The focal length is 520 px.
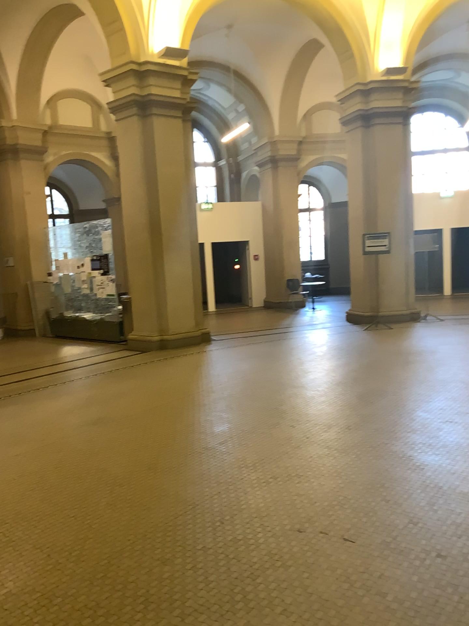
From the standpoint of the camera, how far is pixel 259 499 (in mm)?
3258

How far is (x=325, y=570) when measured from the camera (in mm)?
2506

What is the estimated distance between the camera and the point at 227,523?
2.98m

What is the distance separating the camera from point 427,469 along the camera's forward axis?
3527 mm

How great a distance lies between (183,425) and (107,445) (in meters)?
0.71

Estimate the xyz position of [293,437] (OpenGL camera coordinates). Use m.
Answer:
(0.49, -1.08, -4.27)

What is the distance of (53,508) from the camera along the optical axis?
327cm

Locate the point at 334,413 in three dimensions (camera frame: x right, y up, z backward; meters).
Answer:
(0.93, -0.99, -4.79)

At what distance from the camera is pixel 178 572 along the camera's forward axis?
2.56 m

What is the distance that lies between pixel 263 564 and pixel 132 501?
3.55 ft

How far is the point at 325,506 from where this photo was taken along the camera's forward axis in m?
3.12

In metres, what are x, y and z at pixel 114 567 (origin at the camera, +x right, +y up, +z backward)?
(-0.60, -1.32, -2.62)

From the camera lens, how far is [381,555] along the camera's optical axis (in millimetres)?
2594

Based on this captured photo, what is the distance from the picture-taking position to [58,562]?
268 cm
